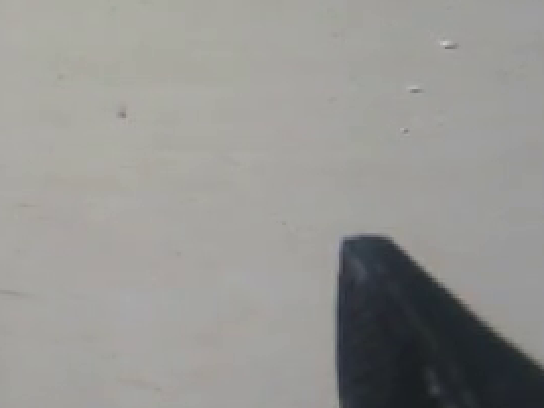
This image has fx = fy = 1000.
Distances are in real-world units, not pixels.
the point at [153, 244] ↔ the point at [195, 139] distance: 5.4 cm
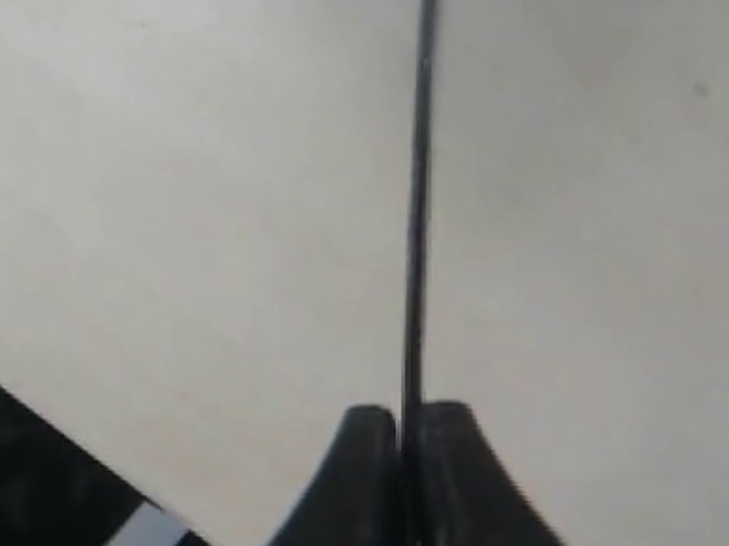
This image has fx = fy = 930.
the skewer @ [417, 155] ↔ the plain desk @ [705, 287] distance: 5.8 cm
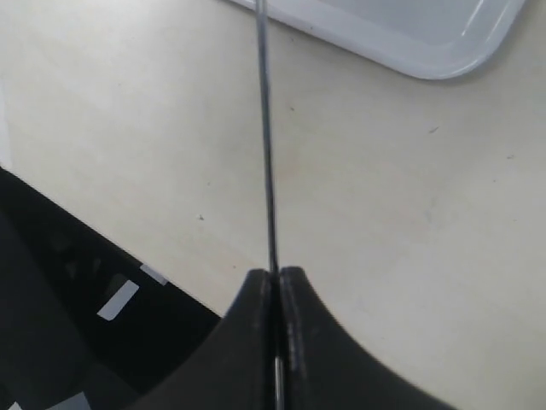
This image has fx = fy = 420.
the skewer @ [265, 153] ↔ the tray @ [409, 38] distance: 10.0 cm
